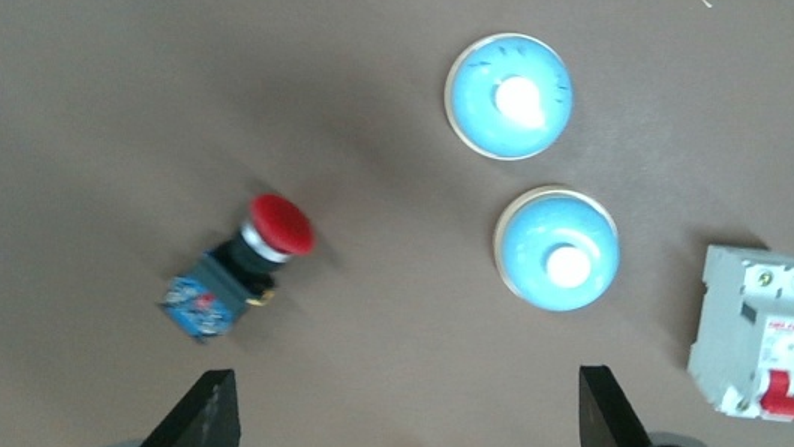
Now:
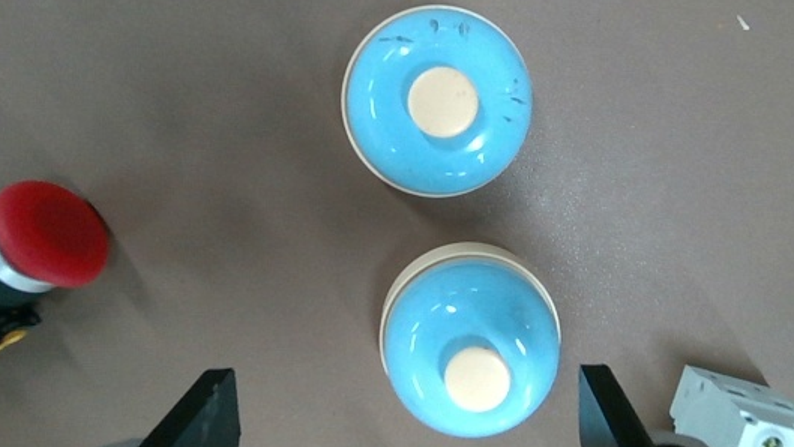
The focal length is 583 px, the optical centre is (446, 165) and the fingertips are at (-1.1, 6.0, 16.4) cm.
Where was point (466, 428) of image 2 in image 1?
[565, 303]
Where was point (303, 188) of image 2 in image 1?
[429, 169]
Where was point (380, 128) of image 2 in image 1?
[480, 122]
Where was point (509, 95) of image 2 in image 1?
[557, 85]
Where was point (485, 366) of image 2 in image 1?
[572, 260]
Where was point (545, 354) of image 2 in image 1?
[609, 251]
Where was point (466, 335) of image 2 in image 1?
[555, 244]
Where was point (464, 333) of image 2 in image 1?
[553, 243]
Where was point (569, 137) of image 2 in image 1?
[600, 103]
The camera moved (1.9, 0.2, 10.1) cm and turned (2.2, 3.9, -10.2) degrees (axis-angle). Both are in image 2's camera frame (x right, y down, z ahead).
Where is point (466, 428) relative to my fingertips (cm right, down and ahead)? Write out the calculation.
Match in image 1: (565, 303)
Lens distortion: small
Without the rotation = (565, 303) rotated by (-2.2, -3.9, 10.2) degrees = (497, 341)
Disparity in y = 341 - 428 = -87 px
Pixels from centre = 341 - 165 = 176 px
Depth = (focal length * move down - pixels from centre * move ahead) / disparity = (583 * 0.2 - 176 * 10.1) / (-87) = (116.6 - 1777.6) / (-87) = -1661 / (-87) = 19.1 cm
Right of the camera = (x - centre x) * depth / focal length = (466 - 446) * 19.1 / 583 = 0.7 cm
Down from the camera = (y - centre y) * depth / focal length = (428 - 165) * 19.1 / 583 = 8.6 cm
Offset = (right, down, depth) - fingertips = (0.7, 8.6, 19.1) - (-1.1, 6.0, 16.4) = (1.8, 2.6, 2.7) cm
If I closed now, would that point be between the fingertips? no
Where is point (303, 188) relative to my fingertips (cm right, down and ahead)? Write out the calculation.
Match in image 1: (429, 169)
Lens distortion: small
Without the rotation = (429, 169) rotated by (-2.2, -3.9, 10.2) degrees = (387, 185)
Disparity in x = 387 - 303 = 84 px
Pixels from centre = 387 - 446 = -59 px
Depth = (focal length * move right - pixels from centre * move ahead) / disparity = (583 * 1.9 - (-59) * 10.1) / 84 = (1107.7 - (-595.9)) / 84 = 1703.6 / 84 = 20.3 cm
Right of the camera = (x - centre x) * depth / focal length = (303 - 446) * 20.3 / 583 = -5.0 cm
Down from the camera = (y - centre y) * depth / focal length = (188 - 165) * 20.3 / 583 = 0.8 cm
Offset = (right, down, depth) - fingertips = (-5.0, 0.8, 20.3) - (-1.1, 6.0, 16.4) = (-3.9, -5.2, 3.9) cm
If I closed now, would that point be between the fingertips? no
